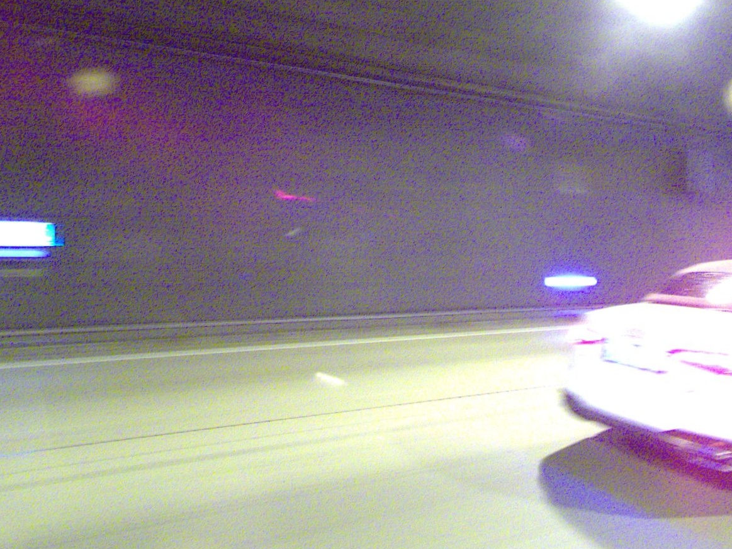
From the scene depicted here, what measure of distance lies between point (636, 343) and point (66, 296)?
8.51 metres

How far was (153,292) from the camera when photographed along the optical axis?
9812 mm

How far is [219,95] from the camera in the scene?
10142 mm

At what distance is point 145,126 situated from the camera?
9.75m

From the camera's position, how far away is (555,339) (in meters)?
3.03

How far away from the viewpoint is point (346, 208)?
11021mm

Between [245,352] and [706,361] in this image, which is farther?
[245,352]

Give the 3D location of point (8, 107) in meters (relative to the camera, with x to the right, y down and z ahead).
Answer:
(-4.83, -2.21, 9.04)

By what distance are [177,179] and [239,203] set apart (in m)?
0.97

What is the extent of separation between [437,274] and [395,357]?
4.12m

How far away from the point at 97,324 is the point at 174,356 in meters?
2.16

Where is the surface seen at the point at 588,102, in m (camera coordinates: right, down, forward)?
(4.89, -3.62, 12.98)

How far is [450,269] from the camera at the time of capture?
39.1 ft

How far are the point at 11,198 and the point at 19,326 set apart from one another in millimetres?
1684

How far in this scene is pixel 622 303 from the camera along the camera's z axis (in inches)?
135

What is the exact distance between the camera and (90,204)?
948cm

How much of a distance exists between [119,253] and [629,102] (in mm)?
10727

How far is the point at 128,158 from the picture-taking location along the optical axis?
9666 mm

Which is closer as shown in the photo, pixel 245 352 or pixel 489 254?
pixel 245 352

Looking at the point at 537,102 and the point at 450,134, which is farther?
the point at 537,102

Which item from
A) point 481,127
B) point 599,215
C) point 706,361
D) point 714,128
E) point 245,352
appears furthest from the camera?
point 714,128

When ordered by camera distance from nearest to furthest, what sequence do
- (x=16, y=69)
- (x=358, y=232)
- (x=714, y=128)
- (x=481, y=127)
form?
(x=16, y=69) → (x=358, y=232) → (x=481, y=127) → (x=714, y=128)

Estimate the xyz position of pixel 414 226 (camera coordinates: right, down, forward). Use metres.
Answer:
(0.92, -0.87, 11.58)
